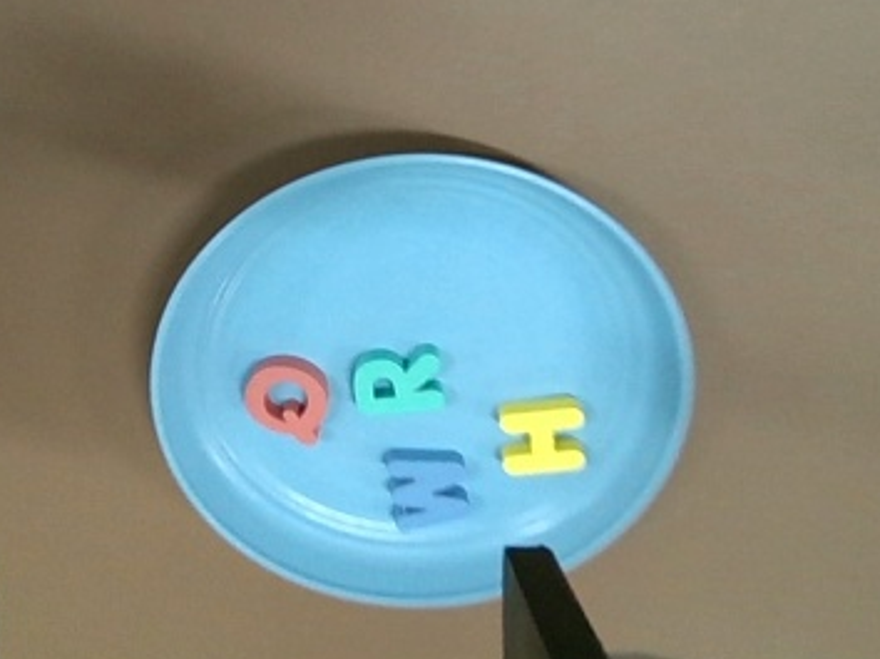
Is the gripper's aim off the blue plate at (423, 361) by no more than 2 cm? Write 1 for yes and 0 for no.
0
